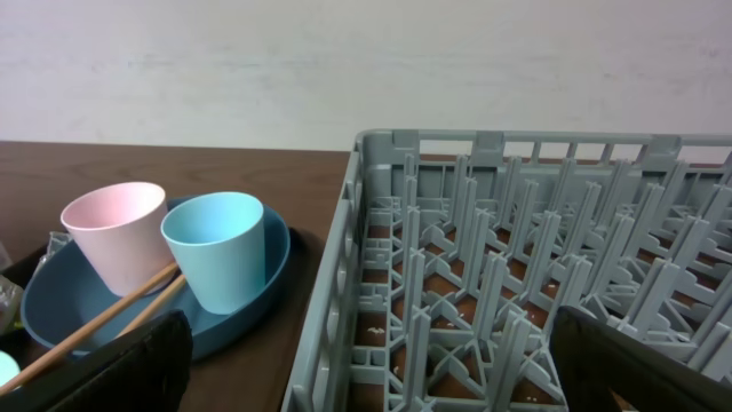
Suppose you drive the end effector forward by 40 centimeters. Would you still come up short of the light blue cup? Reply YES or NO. NO
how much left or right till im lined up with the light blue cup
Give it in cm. It's 13.0 centimeters to the left.
